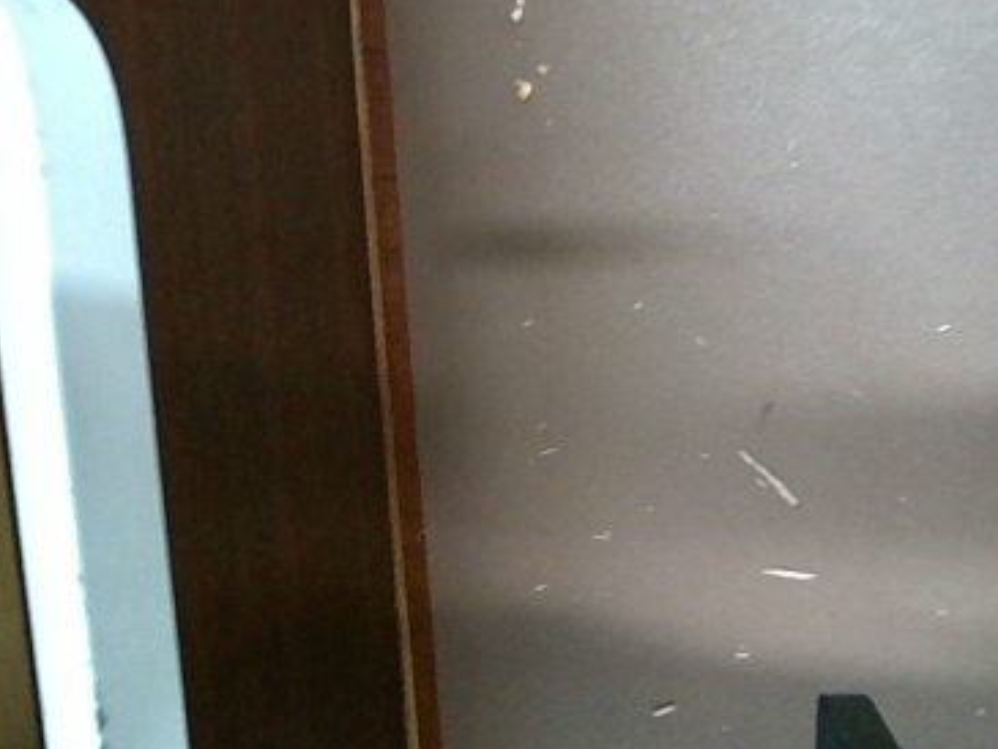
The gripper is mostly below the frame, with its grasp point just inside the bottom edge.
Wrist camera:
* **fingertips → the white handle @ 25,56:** 11.7 cm
